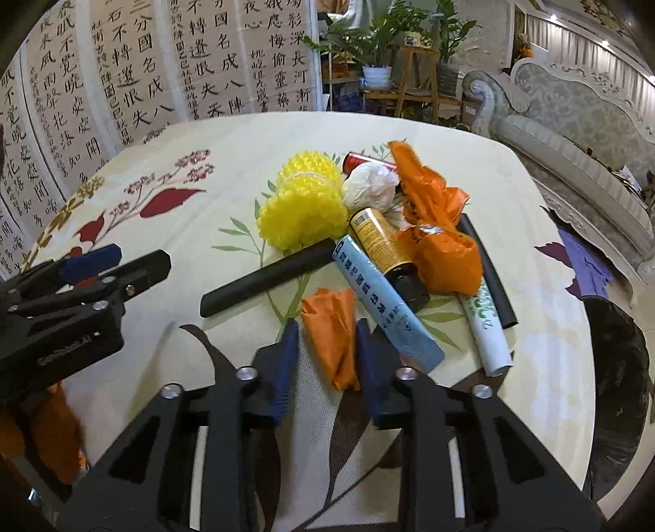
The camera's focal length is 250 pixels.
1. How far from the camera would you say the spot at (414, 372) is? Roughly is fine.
8 cm.
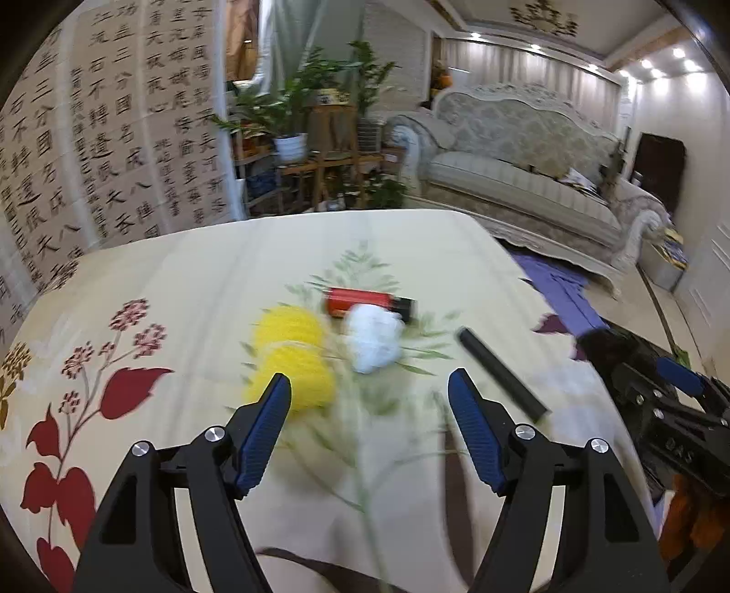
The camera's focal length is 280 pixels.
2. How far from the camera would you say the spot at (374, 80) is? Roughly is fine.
120 cm.
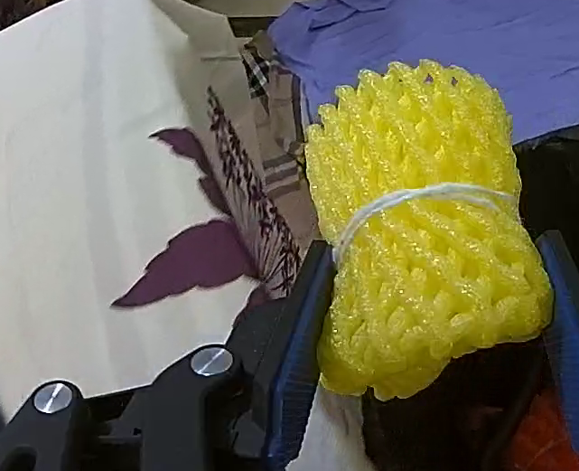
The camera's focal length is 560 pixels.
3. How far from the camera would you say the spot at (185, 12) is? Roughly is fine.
38 cm.
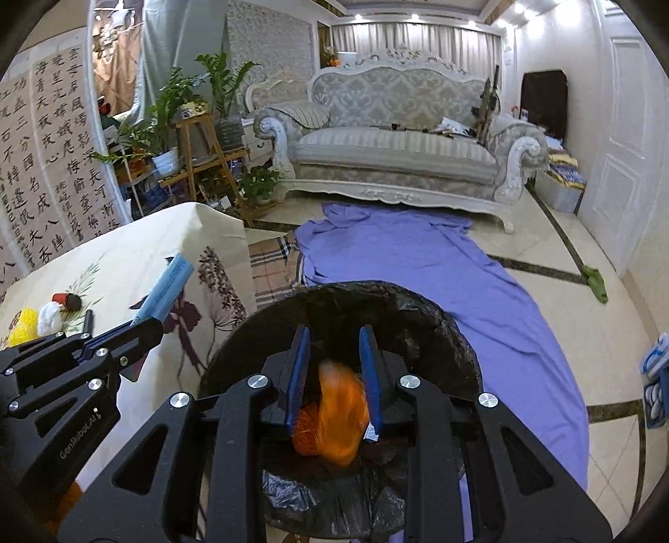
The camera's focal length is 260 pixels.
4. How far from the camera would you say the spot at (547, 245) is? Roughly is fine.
126 cm.
